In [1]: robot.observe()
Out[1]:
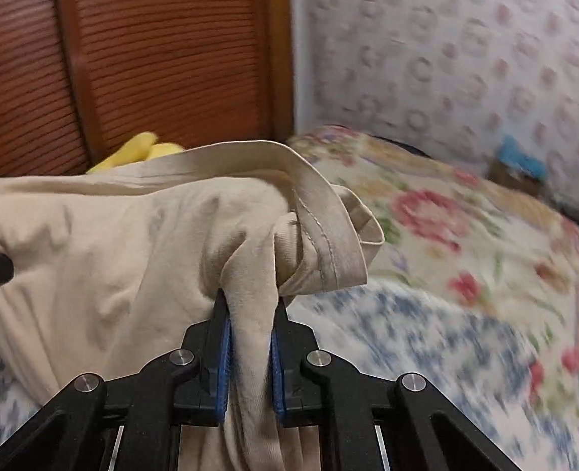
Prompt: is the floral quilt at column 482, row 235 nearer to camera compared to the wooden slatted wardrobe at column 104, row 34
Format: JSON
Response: {"estimate": false}

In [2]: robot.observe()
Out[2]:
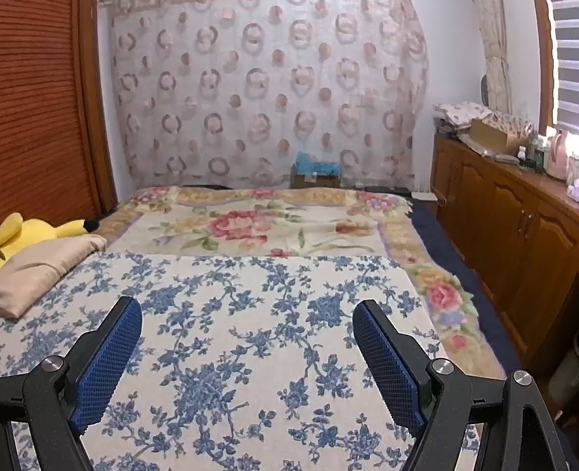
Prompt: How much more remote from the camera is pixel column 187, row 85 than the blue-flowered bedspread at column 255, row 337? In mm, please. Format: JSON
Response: {"estimate_mm": 1551}

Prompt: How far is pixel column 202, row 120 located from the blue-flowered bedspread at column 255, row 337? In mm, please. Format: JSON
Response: {"estimate_mm": 1991}

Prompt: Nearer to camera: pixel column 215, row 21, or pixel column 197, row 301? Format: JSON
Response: {"estimate": "pixel column 197, row 301"}

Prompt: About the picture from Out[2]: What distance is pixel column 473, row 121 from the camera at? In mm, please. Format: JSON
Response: {"estimate_mm": 1531}

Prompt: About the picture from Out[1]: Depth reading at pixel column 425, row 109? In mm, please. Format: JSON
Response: {"estimate_mm": 1622}

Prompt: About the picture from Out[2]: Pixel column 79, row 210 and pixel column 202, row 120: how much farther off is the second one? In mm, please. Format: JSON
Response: {"estimate_mm": 868}

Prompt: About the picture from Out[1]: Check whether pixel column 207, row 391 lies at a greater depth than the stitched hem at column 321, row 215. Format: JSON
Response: {"estimate": false}

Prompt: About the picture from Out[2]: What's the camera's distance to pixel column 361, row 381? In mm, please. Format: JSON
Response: {"estimate_mm": 297}

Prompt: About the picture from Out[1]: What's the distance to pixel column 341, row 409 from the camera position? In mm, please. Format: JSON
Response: {"estimate_mm": 66}

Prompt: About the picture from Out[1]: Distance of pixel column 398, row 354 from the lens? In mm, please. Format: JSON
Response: {"estimate_mm": 501}

